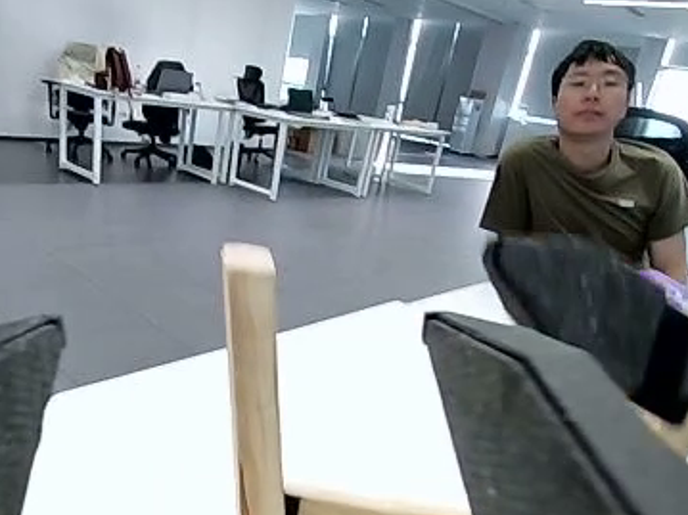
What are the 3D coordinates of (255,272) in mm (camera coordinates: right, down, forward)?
(-22, 4, 143)

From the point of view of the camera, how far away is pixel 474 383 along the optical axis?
0.280ft

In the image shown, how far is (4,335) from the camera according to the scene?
82mm

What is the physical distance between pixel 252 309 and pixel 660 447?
98mm

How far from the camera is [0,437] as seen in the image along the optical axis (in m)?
0.08

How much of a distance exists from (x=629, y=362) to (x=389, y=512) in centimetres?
10.0

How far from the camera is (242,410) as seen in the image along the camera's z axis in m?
0.16

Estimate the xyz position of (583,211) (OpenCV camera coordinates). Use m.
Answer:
(0.545, -0.100, 1.420)

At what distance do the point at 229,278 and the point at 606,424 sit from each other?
9.7 cm

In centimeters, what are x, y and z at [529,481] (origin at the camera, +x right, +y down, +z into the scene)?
(2.3, 2.8, 7.2)

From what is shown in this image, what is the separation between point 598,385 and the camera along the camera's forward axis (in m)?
0.07

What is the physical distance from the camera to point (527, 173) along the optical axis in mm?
1490

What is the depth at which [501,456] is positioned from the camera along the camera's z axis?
78 mm

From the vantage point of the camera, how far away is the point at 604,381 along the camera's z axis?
7.5 cm

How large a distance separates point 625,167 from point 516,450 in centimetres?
151.3

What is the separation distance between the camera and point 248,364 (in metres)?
0.15
